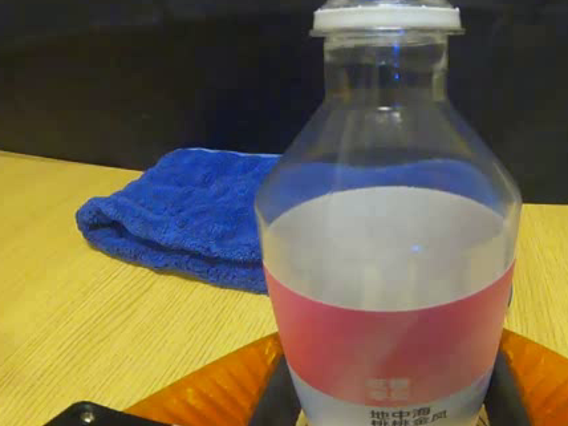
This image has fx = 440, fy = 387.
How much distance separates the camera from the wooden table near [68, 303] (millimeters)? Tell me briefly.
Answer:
271mm.
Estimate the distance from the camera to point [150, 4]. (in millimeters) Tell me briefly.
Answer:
Maybe 348mm.
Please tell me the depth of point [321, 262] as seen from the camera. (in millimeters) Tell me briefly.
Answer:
Maybe 77mm.
